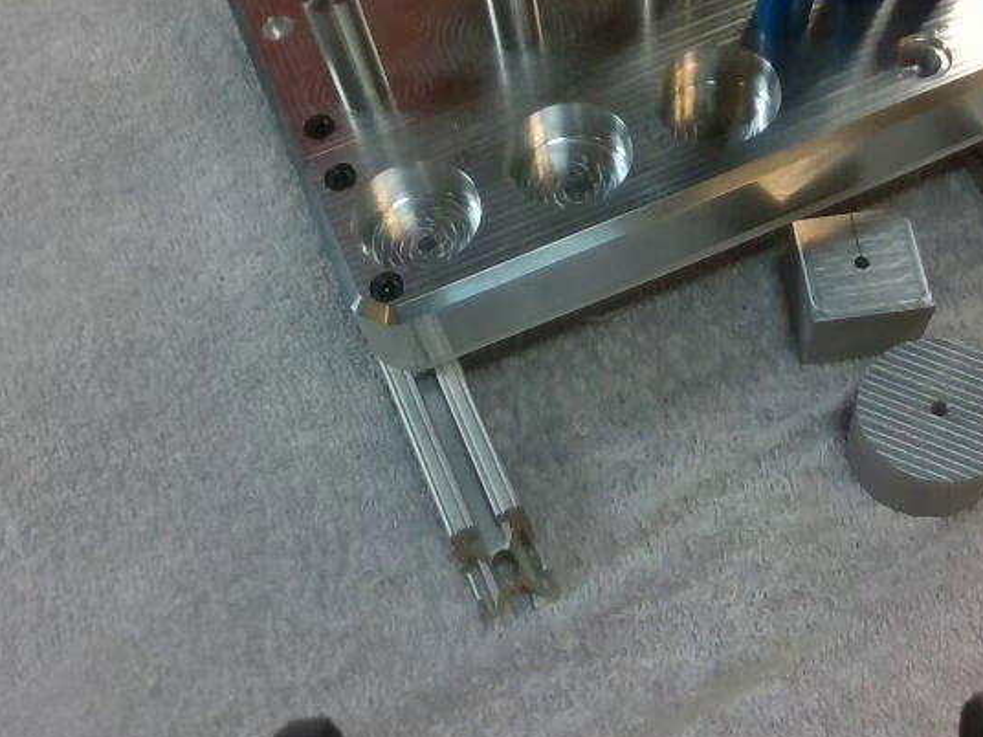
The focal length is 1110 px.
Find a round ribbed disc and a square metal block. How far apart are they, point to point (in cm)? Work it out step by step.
Round ribbed disc: at (938, 407), depth ≈ 34.4 cm
Square metal block: at (861, 296), depth ≈ 35.9 cm
Offset in the image plane ≈ 4.2 cm
Depth offset = 35.9 − 34.4 = 1.5 cm
Distance = √(offset in the image plane² + depth offset²) = √(4.2² + 1.5²) = 4.5 cm
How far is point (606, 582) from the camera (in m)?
0.354
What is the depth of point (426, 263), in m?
0.345
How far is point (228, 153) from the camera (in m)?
0.438
